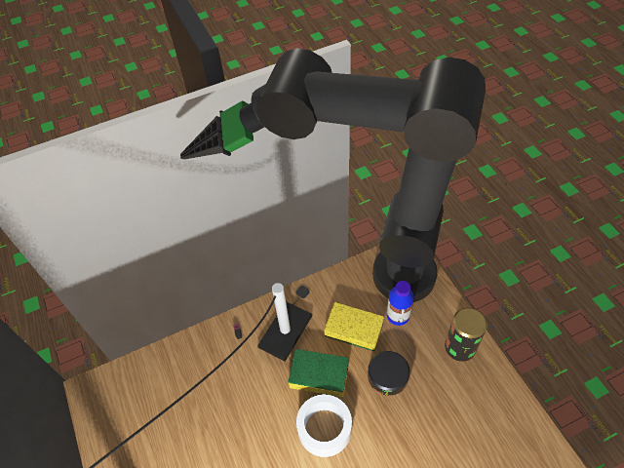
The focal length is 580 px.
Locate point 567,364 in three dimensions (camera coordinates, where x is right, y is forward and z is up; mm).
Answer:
(915, 2079, -465)

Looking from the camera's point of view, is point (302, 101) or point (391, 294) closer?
point (302, 101)

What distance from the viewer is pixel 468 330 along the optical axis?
1125mm

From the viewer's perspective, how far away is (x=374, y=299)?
131.0 centimetres

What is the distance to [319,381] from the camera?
3.837ft

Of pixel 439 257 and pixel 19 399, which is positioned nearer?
pixel 19 399

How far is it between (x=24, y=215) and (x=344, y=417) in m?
0.843

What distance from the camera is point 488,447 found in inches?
43.92

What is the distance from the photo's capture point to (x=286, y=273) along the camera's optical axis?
201.6 centimetres

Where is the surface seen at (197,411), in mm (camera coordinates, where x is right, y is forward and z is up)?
(-232, 1180, -361)

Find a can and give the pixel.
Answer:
(388, 372)

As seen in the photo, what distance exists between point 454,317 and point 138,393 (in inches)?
26.17

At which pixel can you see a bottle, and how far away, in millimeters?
(400,303), 1198 millimeters

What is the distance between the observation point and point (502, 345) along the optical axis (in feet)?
6.990

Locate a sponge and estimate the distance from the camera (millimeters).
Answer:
(354, 327), 1242 millimeters

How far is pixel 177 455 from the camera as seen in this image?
1.131 metres

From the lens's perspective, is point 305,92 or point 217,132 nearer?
point 305,92

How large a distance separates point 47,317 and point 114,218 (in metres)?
1.055

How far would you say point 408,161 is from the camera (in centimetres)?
100.9

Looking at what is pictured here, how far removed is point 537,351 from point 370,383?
45.81 inches
